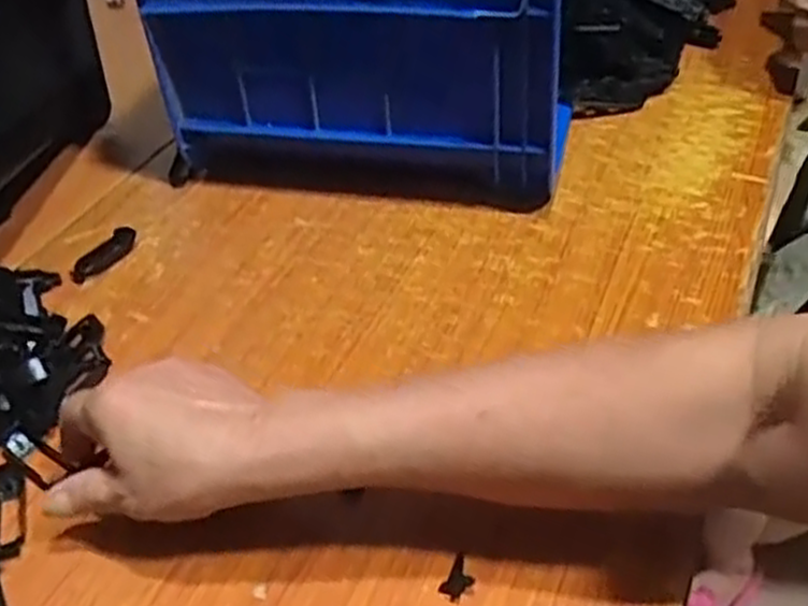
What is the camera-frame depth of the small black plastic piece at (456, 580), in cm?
40.7
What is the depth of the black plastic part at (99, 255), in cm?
62.4
